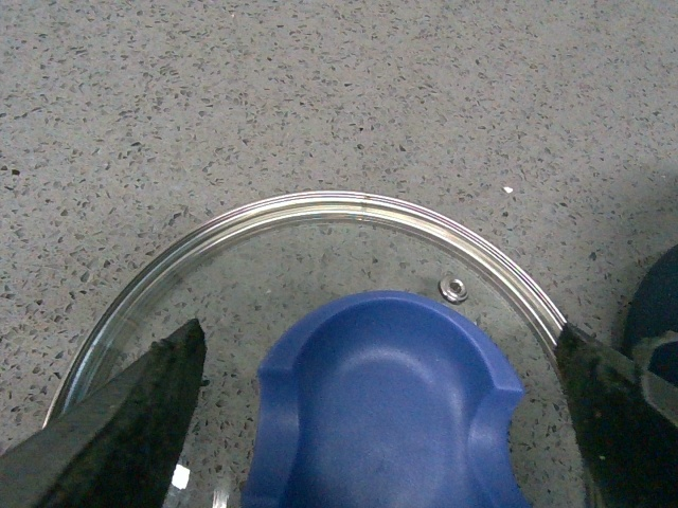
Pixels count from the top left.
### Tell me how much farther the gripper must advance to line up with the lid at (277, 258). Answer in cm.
4.7 cm.

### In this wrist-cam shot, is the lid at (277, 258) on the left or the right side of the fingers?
Left.

